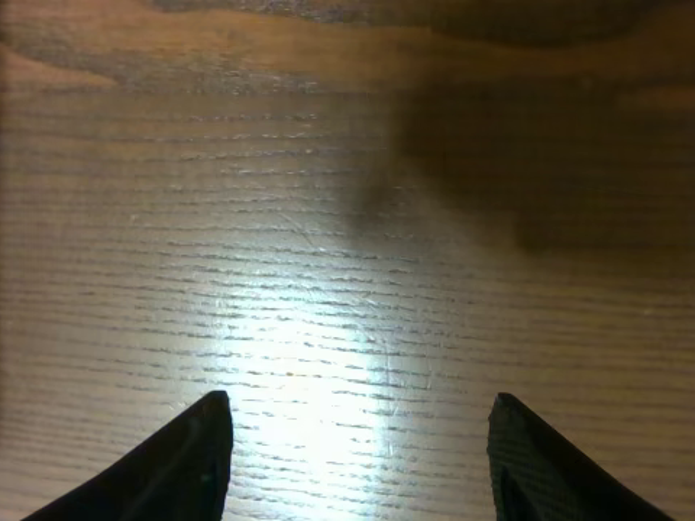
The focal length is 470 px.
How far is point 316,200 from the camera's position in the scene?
0.450 feet

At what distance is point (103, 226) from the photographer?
14.9 centimetres

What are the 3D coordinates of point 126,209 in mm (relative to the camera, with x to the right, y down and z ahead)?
(-68, -16, 146)

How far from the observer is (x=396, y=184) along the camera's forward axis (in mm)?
133

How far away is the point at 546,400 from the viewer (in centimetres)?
14.3

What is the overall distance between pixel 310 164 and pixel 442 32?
4.9 cm

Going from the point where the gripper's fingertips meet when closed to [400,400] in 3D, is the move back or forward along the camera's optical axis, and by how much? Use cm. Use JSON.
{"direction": "forward", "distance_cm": 5.5}

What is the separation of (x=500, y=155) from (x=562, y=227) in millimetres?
27

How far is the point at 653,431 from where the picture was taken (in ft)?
0.461

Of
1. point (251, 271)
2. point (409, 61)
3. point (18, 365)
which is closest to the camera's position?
point (409, 61)

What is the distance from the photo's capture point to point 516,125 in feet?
0.406

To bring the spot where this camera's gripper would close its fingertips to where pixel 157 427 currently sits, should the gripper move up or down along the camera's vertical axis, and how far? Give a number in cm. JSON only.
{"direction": "down", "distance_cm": 2.4}

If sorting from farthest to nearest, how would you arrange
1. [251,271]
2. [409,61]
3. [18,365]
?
[18,365] → [251,271] → [409,61]

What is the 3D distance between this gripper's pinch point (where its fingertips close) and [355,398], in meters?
0.059

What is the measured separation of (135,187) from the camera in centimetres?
14.4

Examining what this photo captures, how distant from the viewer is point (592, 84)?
0.118 m

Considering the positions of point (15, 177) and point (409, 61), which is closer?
point (409, 61)

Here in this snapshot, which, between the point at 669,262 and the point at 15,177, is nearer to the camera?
the point at 669,262

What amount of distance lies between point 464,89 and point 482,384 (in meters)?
0.087

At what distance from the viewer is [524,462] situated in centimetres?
7.5

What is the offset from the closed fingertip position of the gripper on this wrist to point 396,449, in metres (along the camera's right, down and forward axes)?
(0.013, 0.028, 0.060)

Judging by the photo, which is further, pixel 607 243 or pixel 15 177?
pixel 15 177

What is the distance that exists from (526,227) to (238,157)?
0.085m

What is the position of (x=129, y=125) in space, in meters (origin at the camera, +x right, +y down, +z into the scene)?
(-0.064, -0.040, 0.139)

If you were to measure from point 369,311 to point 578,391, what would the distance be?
0.068 metres

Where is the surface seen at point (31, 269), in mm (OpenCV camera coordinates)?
(-104, 3, 157)
